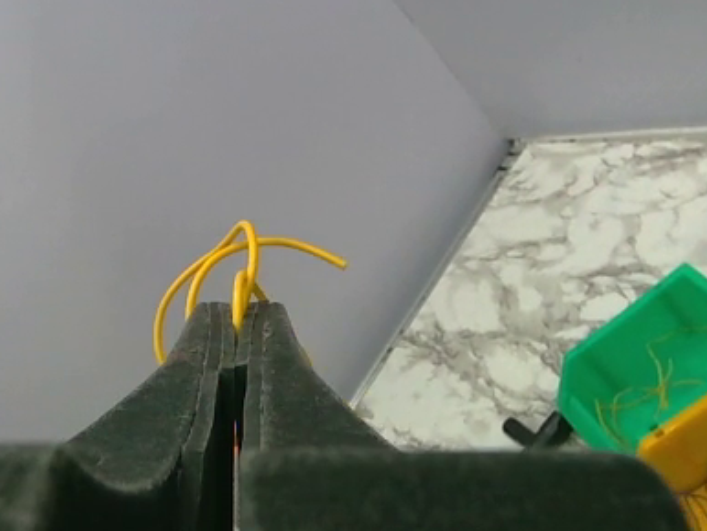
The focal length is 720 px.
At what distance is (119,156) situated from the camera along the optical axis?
2.721 feet

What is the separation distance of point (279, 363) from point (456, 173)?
1047 mm

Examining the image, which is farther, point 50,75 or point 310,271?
point 310,271

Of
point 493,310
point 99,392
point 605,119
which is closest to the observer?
point 99,392

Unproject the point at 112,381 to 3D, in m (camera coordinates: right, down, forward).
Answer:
(-0.292, 0.141, 0.855)

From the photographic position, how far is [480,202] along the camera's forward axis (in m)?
1.109

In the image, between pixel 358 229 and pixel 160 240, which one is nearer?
pixel 160 240

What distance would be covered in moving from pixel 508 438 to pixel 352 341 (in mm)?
306

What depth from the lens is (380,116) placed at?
1035mm

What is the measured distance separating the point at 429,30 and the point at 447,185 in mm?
234

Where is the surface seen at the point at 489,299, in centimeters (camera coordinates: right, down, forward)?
(17.3, 4.2, 95.6)

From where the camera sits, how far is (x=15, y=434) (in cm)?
79.8

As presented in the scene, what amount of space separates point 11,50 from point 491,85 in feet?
2.204

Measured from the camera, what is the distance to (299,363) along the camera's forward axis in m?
0.106

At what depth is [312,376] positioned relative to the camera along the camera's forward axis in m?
0.101

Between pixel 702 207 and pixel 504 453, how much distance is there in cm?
88.7

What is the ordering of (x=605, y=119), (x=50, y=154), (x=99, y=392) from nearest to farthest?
(x=50, y=154), (x=99, y=392), (x=605, y=119)

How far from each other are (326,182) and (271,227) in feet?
0.344

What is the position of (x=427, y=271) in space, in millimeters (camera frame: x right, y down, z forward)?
(110, 9, 1112)

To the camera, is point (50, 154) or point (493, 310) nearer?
point (50, 154)

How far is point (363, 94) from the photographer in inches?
39.95

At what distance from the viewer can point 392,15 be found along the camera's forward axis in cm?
102.9

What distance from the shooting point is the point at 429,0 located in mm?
997
